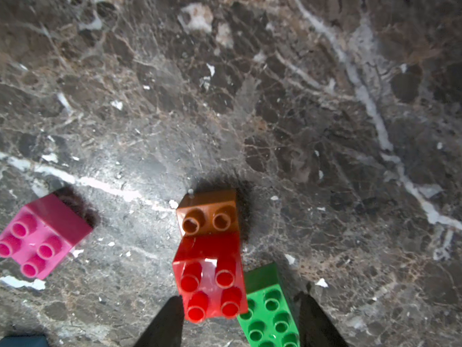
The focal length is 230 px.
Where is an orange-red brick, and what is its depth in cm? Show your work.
Position in the image: (209, 275)
Endpoints: (176, 281), (242, 273)
Apparent span = √((242 − 176)² + (281 − 273)²) = 66 px
Real span ≈ 3.0 cm
Depth = focal length × real span / apparent span = 230 × 3.0 / 66 = 10.5 cm
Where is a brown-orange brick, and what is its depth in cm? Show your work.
Position in the image: (208, 211)
Endpoints: (177, 215), (236, 210)
Apparent span = √((236 − 177)² + (215 − 210)²) = 59 px
Real span ≈ 3.2 cm
Depth = focal length × real span / apparent span = 230 × 3.2 / 59 = 12.5 cm
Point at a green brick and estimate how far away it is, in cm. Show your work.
Position in the image: (270, 323)
Endpoints: (244, 333), (292, 316)
Apparent span = √((292 − 244)² + (333 − 316)²) = 51 px
Real span ≈ 3.0 cm
Depth = focal length × real span / apparent span = 230 × 3.0 / 51 = 13.5 cm
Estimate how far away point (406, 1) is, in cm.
10.9
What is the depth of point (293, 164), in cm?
13.1
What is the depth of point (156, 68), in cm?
11.8
